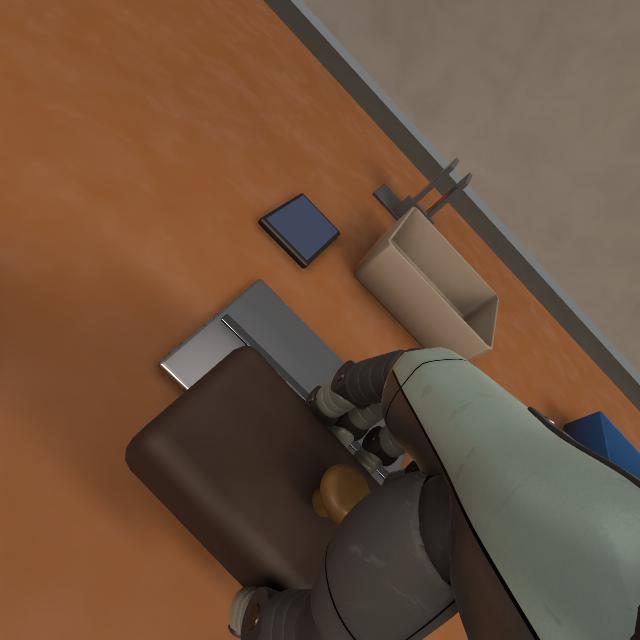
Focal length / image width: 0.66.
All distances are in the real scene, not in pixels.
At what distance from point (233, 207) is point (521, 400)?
0.410m

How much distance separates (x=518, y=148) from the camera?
4049mm

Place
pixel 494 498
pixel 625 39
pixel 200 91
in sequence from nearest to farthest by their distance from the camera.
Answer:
pixel 494 498
pixel 200 91
pixel 625 39

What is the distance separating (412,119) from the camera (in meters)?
4.279

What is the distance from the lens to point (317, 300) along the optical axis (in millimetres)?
380

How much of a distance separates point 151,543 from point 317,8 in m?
5.003

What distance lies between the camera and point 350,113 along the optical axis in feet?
2.274

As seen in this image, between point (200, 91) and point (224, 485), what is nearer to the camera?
point (224, 485)

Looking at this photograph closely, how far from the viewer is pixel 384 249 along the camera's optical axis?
16.07 inches

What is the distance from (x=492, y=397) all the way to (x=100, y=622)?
0.184 metres

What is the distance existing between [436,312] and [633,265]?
4781 millimetres

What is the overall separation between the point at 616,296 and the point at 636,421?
4356 mm

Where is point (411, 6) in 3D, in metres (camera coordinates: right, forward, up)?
(0.819, 3.829, 2.806)

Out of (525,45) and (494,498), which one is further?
(525,45)

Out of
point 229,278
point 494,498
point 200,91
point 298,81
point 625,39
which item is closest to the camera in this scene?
point 494,498

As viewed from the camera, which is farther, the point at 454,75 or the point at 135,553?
the point at 454,75

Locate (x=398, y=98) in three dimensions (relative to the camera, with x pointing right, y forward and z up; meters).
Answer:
(0.777, 4.235, 2.193)

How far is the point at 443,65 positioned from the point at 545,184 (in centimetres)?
147.6

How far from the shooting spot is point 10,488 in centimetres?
18.1

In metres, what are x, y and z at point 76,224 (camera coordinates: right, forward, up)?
(-0.153, 0.268, 0.060)

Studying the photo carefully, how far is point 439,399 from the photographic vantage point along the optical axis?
4.29 inches

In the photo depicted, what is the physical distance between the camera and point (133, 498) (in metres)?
0.208

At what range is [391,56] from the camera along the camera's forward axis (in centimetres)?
408.1
